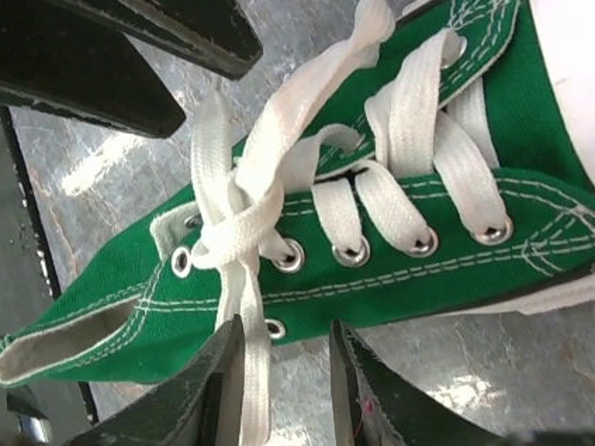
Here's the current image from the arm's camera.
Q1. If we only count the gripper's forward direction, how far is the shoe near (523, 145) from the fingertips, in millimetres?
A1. 18mm

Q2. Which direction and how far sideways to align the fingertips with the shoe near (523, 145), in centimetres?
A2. Right by 5.4cm

